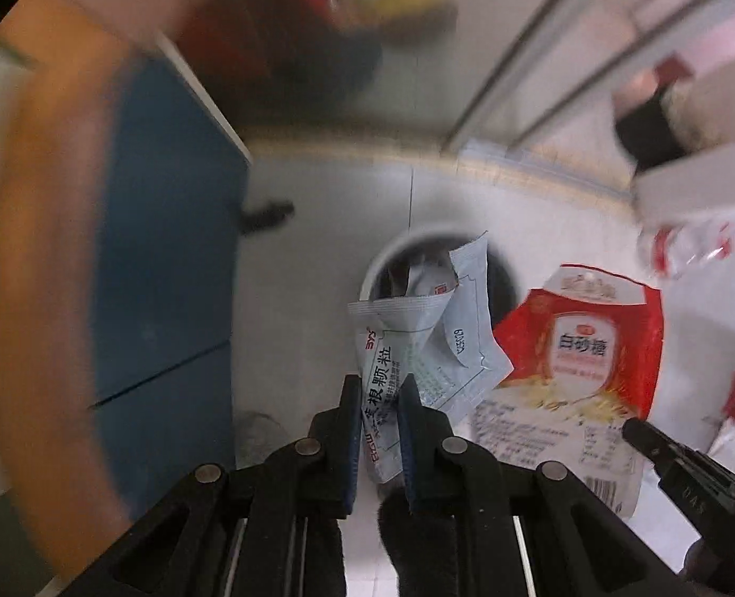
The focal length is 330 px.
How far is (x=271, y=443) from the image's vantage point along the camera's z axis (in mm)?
681

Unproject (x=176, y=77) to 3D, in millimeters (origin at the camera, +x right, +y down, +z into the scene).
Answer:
(-193, -219, 223)

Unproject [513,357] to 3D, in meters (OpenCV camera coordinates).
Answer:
(0.109, 0.044, 0.222)

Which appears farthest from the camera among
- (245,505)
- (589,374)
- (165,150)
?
(165,150)

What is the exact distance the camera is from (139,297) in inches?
9.69

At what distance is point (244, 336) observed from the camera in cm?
66.9

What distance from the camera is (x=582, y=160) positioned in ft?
2.285

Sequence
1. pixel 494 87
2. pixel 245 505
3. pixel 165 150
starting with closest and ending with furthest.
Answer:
pixel 245 505 < pixel 165 150 < pixel 494 87

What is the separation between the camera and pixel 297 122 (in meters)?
0.616

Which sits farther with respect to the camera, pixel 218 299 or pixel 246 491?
pixel 218 299

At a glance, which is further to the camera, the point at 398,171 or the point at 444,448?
the point at 398,171

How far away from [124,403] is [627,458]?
409 mm

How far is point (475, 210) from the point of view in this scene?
68.7cm

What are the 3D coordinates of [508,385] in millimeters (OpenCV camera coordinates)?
(102, 63, 215)

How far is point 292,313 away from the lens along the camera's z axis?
2.211 feet

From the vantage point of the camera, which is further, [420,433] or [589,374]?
[589,374]

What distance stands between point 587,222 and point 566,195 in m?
0.097

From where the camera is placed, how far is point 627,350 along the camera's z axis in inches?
7.40

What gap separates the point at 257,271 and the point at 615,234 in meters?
0.951

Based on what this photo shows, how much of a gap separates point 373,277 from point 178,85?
35.1 centimetres

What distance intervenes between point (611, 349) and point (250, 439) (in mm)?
730

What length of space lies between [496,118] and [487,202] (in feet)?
0.789

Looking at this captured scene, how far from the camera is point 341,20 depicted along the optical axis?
0.302 metres
